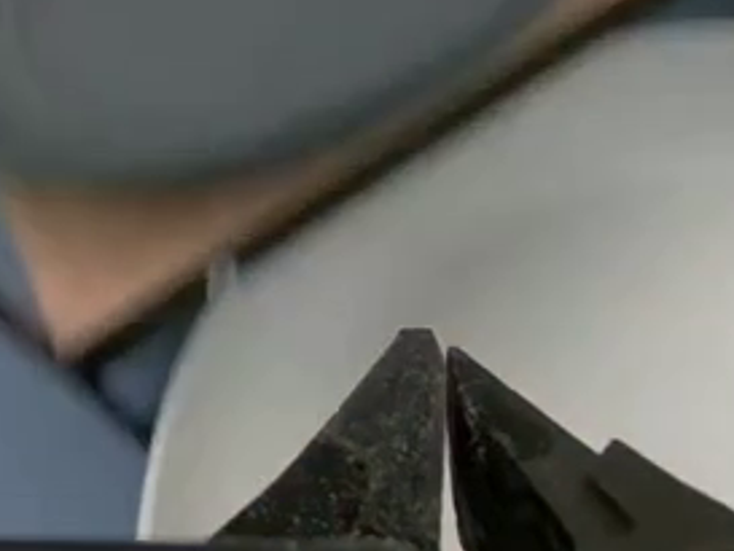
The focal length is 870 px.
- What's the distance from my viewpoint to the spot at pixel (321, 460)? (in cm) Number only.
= 7.2
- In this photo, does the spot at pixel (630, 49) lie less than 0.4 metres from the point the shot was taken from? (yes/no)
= yes
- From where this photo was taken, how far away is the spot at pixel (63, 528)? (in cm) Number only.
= 19.8
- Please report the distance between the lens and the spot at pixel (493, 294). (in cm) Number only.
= 18.8
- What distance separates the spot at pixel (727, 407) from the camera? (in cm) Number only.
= 16.5
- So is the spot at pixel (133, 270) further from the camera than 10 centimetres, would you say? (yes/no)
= yes
